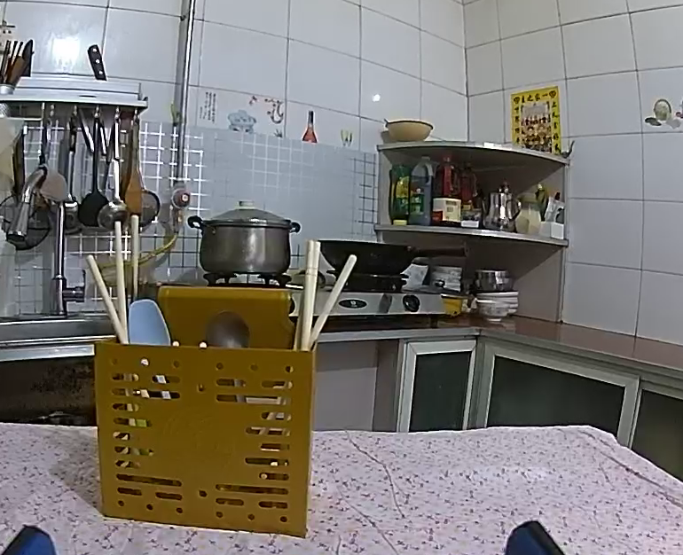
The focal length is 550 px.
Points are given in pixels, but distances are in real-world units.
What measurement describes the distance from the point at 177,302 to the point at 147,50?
4.806 feet

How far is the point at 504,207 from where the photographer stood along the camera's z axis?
76.79 inches

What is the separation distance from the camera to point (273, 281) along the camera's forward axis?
145.5 cm

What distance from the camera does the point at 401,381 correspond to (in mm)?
1462

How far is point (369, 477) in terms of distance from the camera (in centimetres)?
44.4

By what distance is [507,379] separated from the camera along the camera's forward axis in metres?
1.561

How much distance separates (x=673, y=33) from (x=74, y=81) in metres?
2.015

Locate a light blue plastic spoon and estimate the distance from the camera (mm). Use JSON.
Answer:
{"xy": [148, 322], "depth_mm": 404}

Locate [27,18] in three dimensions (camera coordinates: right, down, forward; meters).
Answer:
(-0.906, -0.837, 1.329)

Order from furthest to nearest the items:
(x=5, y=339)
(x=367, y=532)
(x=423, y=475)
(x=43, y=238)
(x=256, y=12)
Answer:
(x=256, y=12), (x=43, y=238), (x=5, y=339), (x=423, y=475), (x=367, y=532)

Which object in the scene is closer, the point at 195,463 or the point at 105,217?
the point at 195,463

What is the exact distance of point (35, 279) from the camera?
1386 mm

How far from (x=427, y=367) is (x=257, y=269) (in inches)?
21.64

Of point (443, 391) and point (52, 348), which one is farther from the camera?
point (443, 391)

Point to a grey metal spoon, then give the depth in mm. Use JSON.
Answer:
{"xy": [228, 328], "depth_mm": 406}

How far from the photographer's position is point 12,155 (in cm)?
126.3

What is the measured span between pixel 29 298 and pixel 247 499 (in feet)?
4.337

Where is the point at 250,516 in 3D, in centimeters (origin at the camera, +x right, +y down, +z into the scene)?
(-6.1, 16.3, 34.5)

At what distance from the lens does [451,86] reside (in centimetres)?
236.5
